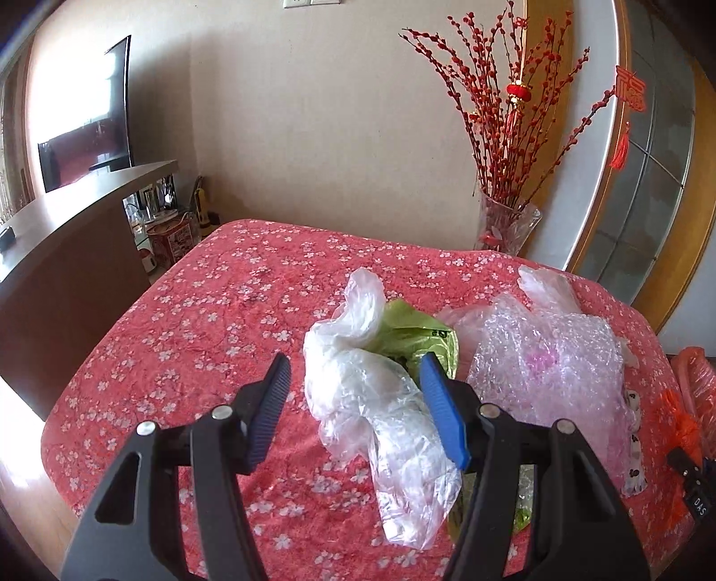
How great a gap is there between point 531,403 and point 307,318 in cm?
17.8

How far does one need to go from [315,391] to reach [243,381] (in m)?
0.062

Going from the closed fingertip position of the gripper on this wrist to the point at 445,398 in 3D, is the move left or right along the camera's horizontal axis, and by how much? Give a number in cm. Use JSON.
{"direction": "right", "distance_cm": 3.0}

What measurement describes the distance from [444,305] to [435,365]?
0.511ft

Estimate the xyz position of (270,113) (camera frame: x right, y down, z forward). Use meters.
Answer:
(-0.256, -0.539, 0.673)

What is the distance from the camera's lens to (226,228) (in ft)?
1.111

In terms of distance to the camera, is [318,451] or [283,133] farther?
[283,133]

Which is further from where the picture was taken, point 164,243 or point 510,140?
point 164,243

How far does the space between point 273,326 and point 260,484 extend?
0.125 metres

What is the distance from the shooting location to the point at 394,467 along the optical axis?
0.110 metres

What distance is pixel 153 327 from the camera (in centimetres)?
19.5

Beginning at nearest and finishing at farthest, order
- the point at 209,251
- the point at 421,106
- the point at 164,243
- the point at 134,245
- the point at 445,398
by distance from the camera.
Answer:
1. the point at 445,398
2. the point at 209,251
3. the point at 134,245
4. the point at 421,106
5. the point at 164,243

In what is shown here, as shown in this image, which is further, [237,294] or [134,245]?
[134,245]

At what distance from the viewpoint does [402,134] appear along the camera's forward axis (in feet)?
2.185

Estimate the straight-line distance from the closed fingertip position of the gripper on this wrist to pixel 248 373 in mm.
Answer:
91

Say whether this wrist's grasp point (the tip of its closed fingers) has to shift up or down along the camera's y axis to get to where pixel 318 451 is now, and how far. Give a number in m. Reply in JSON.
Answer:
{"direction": "down", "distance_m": 0.058}

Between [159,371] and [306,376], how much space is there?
12.3 centimetres

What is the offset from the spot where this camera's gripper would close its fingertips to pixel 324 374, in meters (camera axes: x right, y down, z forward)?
(-0.017, 0.010, 0.015)

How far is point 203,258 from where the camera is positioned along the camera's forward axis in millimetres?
281

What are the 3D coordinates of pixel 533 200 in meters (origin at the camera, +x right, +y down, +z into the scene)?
(0.538, -0.278, 0.673)

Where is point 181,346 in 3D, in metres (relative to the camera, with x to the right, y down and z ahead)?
(-0.139, 0.044, 0.185)

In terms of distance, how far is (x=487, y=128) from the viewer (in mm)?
354

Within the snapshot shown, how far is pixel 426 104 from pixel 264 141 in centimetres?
49.6

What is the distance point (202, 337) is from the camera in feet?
0.644

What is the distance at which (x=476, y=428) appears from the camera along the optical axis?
2.70 inches

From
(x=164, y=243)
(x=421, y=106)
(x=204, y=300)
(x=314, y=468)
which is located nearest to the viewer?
(x=314, y=468)

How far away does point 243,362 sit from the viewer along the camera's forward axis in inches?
7.24
